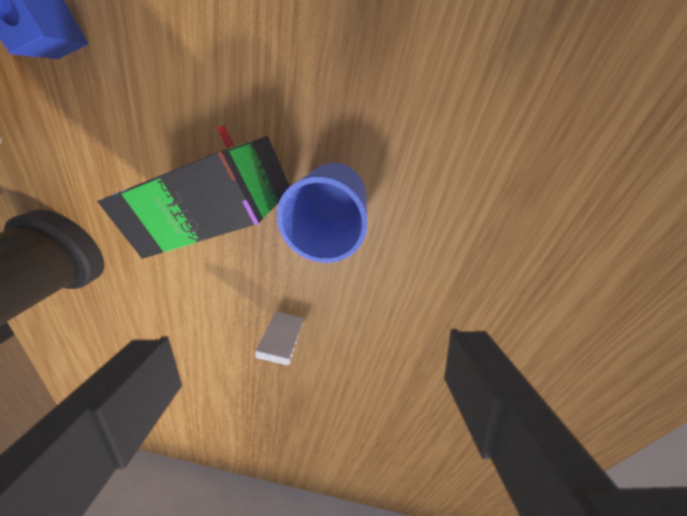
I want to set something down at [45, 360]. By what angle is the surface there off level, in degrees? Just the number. 0
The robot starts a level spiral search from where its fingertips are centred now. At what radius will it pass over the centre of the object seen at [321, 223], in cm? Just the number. 1.9
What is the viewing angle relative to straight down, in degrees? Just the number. 31
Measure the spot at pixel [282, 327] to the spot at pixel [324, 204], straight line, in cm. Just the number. 14.4
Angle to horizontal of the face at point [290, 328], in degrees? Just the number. 90
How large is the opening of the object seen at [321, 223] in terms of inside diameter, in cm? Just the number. 5.5
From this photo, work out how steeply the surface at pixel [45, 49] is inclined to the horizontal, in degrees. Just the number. 90
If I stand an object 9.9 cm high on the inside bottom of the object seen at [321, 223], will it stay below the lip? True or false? False
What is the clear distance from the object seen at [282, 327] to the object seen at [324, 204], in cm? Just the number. 12.0
